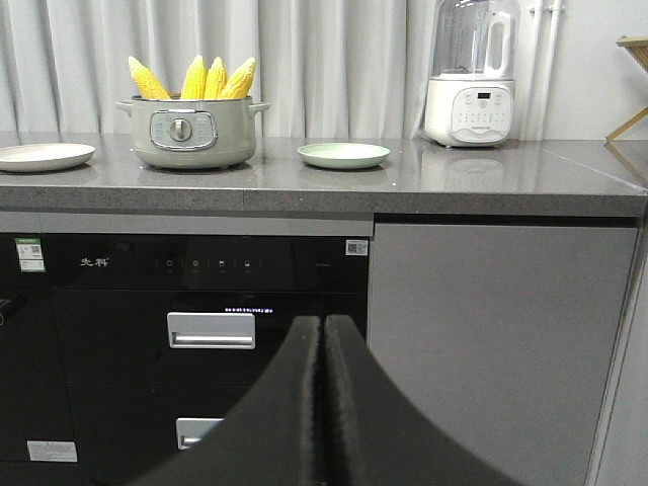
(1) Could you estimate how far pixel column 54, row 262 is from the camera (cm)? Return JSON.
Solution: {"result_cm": 92}
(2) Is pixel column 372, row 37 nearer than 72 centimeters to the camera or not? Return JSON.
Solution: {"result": false}
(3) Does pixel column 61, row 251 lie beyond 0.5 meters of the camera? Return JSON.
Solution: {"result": true}
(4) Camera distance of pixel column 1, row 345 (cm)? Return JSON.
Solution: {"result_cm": 97}
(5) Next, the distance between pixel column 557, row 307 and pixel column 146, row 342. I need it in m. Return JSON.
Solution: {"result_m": 0.77}
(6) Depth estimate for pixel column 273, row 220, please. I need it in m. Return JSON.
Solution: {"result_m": 0.88}
